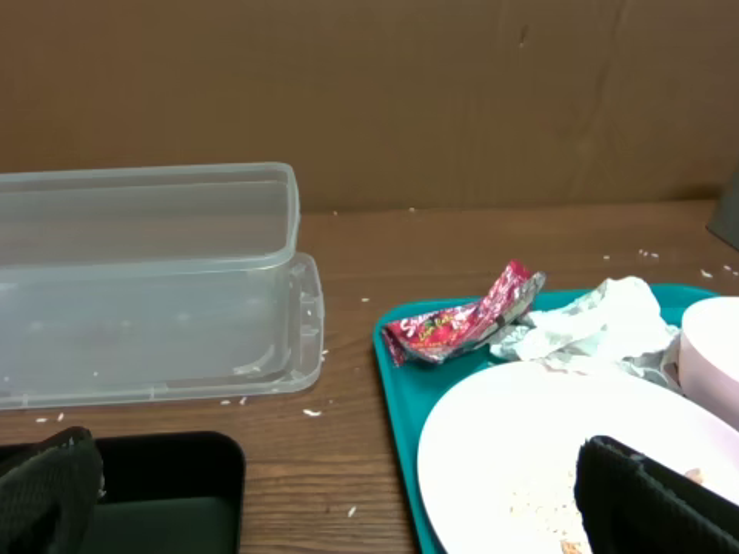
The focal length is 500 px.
Query: Is the point at (213, 148) farther from the camera than the point at (151, 505)? Answer yes or no.
Result: Yes.
Query: How far does the camera sit from the point at (411, 93)? Roughly is fine.
Result: 556 millimetres.
Query: hey which is further back, the point at (405, 377) or the point at (361, 468)
Result: The point at (405, 377).
Query: Depth of the point at (630, 136) from the viewer? Roughly is fine.
Result: 613 millimetres.
Query: Camera-to-point at (682, 210) range? Roughly is fine.
Result: 641 millimetres.
Query: What's the straight distance from the point at (405, 377) over to the point at (630, 136)? Roughly is fine.
Result: 454 millimetres.
